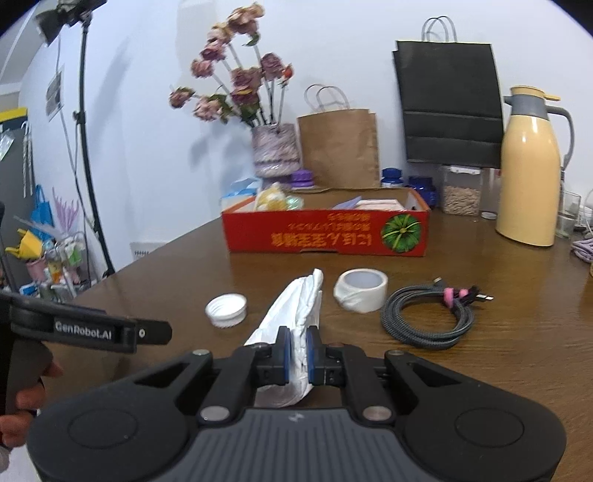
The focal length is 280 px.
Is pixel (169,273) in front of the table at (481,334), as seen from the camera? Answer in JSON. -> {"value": false}
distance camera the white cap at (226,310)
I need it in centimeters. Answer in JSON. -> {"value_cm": 26.4}
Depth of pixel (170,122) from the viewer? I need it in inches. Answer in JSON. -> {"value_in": 34.4}
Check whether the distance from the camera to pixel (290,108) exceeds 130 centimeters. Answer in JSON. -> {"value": false}
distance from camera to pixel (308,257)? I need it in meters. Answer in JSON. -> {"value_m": 0.410}
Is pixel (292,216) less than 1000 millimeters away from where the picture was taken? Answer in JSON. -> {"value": true}
